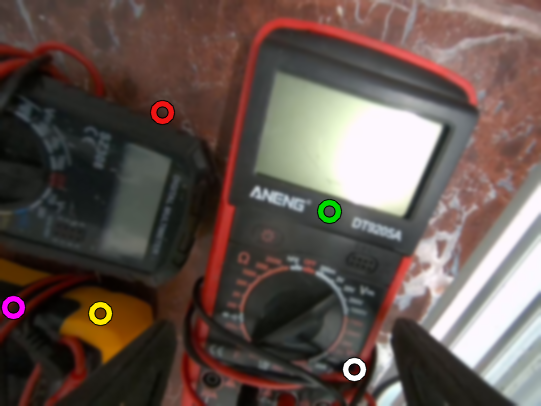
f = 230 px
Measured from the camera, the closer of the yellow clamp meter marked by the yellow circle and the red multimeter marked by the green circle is the red multimeter.
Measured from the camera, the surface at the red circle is 5 in away.
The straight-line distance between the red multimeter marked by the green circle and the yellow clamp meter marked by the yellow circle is 5 in.
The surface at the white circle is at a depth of 4 in.
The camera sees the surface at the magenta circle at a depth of 4 in.
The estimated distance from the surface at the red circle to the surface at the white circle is 6 in.
